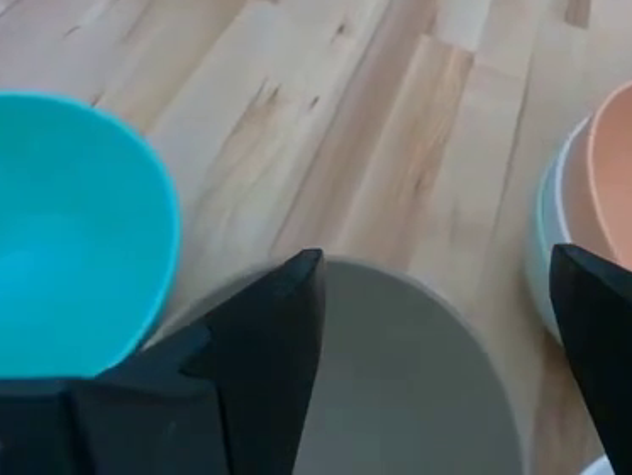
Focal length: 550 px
[request] For someone looking through this camera's viewfinder, is the turquoise bowl at pixel 9,214 on their left or right?
(A) right (B) left
[reply] (B) left
[request] In a 1x2 grid whose cells are indexed by decreasing x, which cell contains the turquoise bowl at pixel 9,214, column 0 or column 1?
(A) column 1 (B) column 0
[reply] (A) column 1
